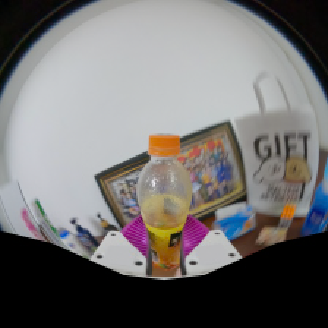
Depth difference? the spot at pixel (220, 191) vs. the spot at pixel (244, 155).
roughly 12.8 centimetres
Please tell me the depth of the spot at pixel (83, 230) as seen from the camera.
roughly 40.4 centimetres
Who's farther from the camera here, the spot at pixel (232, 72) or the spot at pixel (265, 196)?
the spot at pixel (232, 72)
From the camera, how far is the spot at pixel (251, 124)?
roughly 29.7 centimetres
